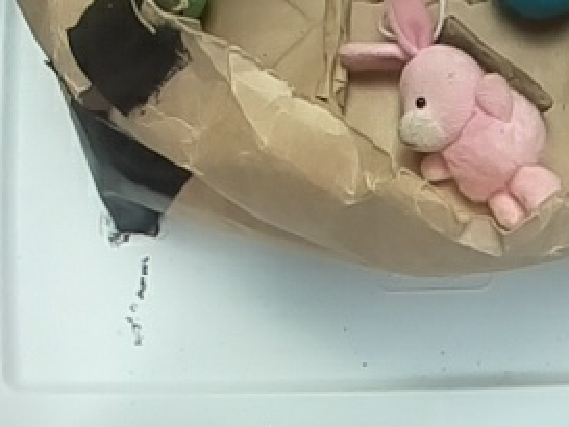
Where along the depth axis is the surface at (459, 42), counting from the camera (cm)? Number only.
27
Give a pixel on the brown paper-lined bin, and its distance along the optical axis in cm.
(261, 134), 17 centimeters
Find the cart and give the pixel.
Not in this picture
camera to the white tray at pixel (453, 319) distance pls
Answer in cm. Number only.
27
